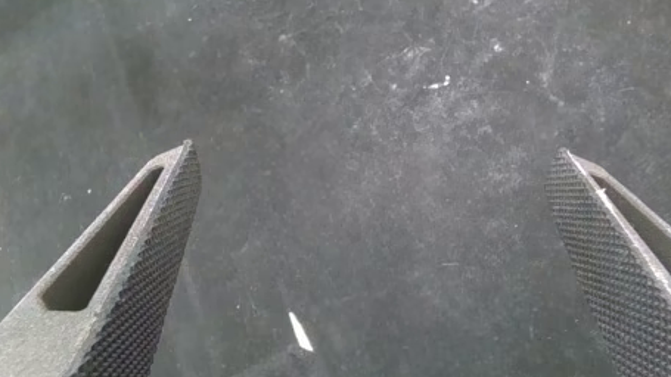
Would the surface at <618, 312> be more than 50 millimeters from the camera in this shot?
yes
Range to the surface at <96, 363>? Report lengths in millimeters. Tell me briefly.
76 millimeters.
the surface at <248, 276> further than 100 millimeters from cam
yes
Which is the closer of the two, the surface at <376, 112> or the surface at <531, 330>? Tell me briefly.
The surface at <531, 330> sits closer.
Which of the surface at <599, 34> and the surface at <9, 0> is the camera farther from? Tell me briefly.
The surface at <9, 0> is more distant.
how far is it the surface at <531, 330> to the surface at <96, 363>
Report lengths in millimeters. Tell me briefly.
Looks like 180 millimeters.
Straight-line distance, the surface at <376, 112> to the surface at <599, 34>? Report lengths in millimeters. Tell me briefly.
It comes to 122 millimeters.
